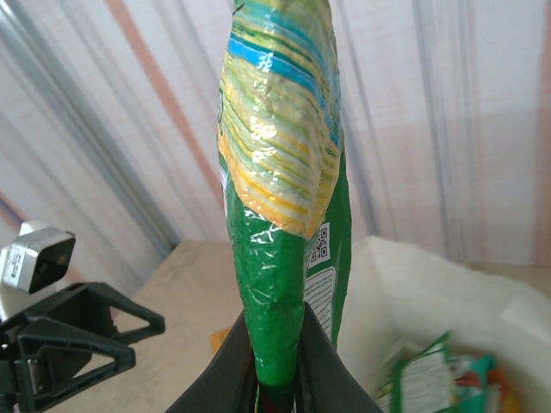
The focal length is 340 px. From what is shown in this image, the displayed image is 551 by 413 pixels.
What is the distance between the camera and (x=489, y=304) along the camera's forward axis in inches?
12.31

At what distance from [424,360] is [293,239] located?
389 mm

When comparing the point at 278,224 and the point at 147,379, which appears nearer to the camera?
the point at 278,224

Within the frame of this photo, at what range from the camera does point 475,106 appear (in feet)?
1.445

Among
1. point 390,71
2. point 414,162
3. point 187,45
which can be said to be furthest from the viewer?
point 187,45

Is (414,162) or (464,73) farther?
(414,162)

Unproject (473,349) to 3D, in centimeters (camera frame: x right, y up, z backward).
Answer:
(23.4, -17.1, -39.5)

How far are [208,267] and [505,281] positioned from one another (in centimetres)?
69.7

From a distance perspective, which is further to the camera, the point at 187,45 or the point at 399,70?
the point at 187,45

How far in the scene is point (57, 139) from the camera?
0.793 meters

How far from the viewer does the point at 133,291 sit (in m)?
0.954

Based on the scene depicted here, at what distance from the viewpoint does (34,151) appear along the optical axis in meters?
0.756

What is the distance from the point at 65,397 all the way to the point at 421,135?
0.511 metres

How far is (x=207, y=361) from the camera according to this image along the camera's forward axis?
2.079 ft

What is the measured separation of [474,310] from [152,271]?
0.871 metres

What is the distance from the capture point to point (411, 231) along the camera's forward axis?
619 mm

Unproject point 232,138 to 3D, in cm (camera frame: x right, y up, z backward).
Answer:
(-0.8, 1.3, -6.8)

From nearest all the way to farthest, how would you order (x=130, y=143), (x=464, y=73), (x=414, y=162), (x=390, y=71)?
(x=464, y=73), (x=390, y=71), (x=414, y=162), (x=130, y=143)

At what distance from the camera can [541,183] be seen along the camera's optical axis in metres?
0.464

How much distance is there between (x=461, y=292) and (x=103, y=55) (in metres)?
0.752

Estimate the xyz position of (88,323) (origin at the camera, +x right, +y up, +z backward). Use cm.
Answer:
(-16.2, -10.4, -29.4)

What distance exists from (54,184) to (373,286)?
29.74 inches

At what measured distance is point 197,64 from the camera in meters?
0.600
